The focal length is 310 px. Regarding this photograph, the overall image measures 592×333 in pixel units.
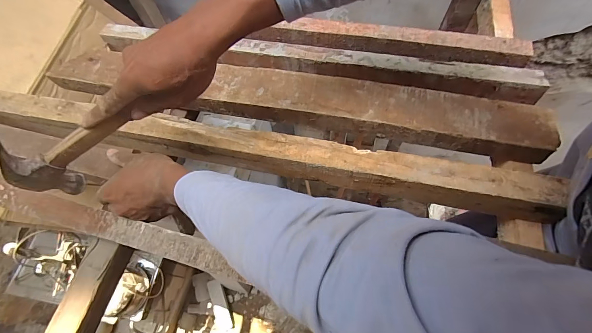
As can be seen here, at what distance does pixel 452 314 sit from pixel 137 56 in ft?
1.088

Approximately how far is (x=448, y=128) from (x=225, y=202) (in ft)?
1.127

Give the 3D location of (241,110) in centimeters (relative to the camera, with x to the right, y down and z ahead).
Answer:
(-9.1, -9.3, 51.2)

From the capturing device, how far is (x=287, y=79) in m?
0.505

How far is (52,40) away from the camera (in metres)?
0.636

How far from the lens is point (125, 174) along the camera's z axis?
0.378 metres

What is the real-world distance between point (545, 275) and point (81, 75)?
2.210 feet

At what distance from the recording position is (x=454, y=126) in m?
0.444

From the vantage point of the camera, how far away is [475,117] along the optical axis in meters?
0.451

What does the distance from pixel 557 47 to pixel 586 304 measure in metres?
1.007

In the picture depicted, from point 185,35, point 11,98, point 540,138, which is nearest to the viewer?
point 185,35

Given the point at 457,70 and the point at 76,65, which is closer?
the point at 457,70

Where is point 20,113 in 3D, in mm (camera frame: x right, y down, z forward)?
(-457, -88, 508)

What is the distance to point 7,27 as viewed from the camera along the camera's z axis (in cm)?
63.4

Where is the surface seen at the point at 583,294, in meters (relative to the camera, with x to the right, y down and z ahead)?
(0.116, 0.051, 0.123)

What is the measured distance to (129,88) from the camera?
308mm

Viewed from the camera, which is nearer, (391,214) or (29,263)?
(391,214)

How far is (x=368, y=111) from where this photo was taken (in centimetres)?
46.8

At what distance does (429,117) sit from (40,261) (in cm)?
162.6

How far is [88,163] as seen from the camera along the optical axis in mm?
450

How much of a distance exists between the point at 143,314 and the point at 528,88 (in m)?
1.898

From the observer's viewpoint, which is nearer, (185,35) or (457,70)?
(185,35)

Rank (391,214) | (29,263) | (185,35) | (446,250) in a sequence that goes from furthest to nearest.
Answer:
(29,263) → (185,35) → (391,214) → (446,250)
